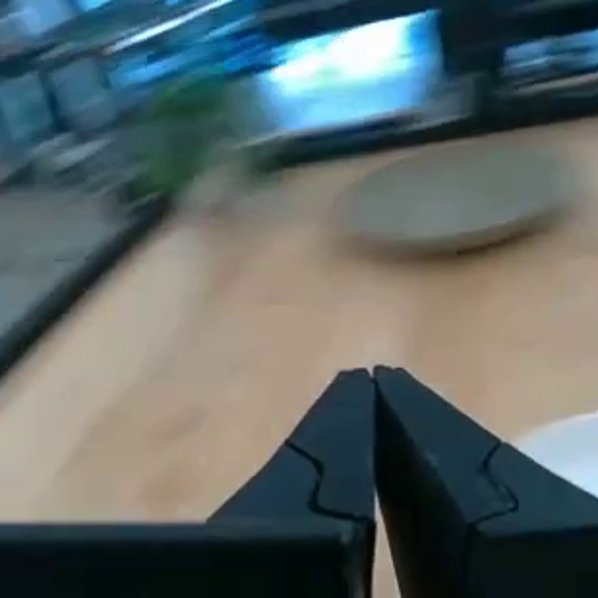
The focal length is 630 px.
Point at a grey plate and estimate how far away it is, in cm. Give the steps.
Position in the image: (453, 200)
Edge pixels: (341, 220), (566, 179)
Size in the image = sqrt((566 - 341)**2 + (220 - 179)**2) = 229 px
Real size ~ 18.5 cm
Distance = focal length * real size / size in the image = 630 * 18.5 / 229 = 50.9 cm
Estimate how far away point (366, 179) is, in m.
0.592
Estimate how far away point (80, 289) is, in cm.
58.1
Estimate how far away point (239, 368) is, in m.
0.408
